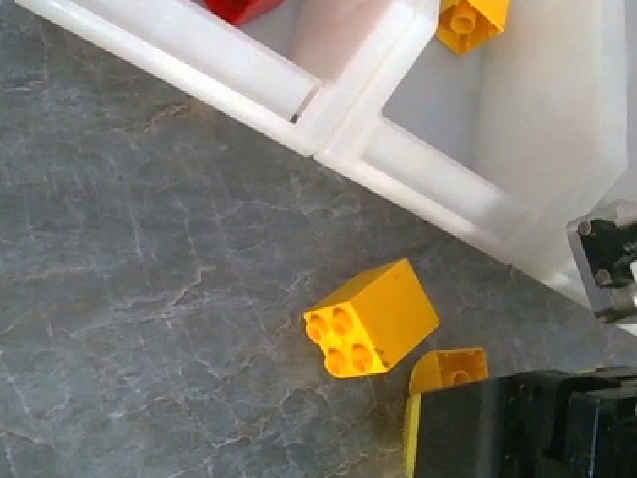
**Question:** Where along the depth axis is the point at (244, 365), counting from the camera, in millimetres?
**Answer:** 256 mm

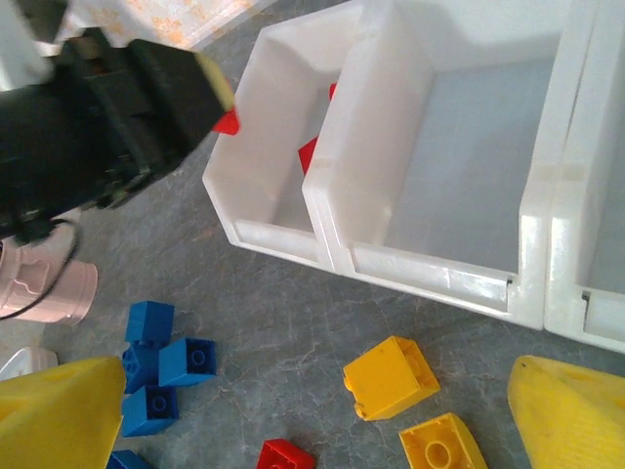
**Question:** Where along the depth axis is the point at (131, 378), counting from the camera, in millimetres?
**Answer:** 343 mm

